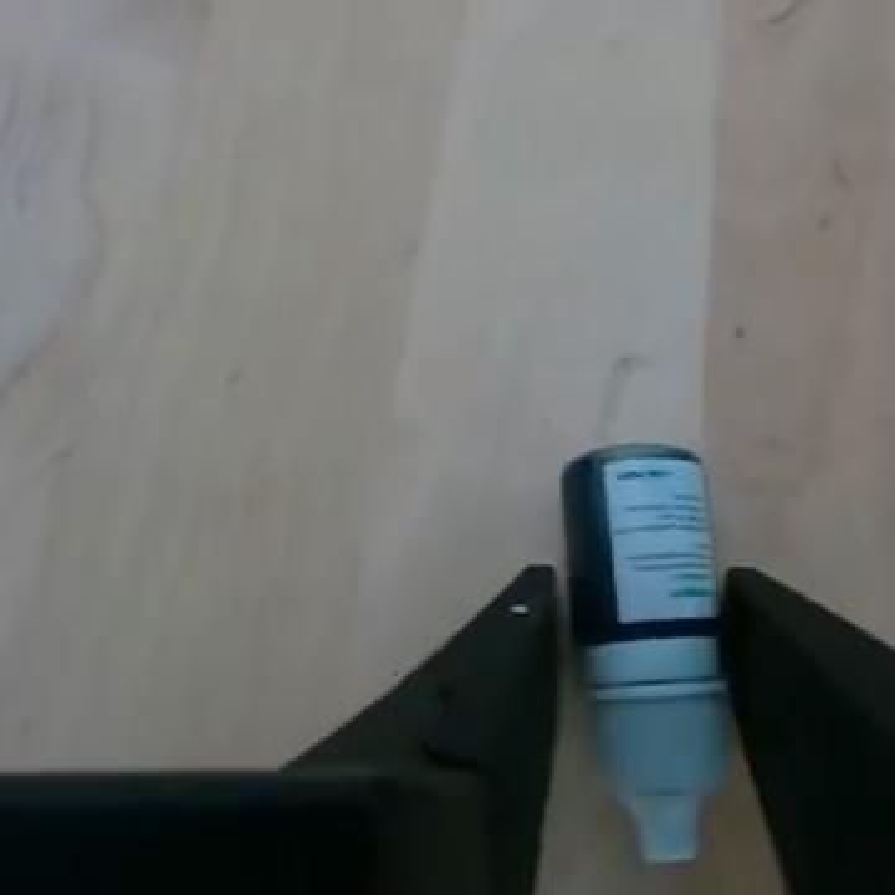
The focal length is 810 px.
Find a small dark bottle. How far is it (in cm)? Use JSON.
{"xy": [637, 560], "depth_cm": 8.8}
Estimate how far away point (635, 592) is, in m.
0.088
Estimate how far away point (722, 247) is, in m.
0.108
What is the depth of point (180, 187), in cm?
11.0
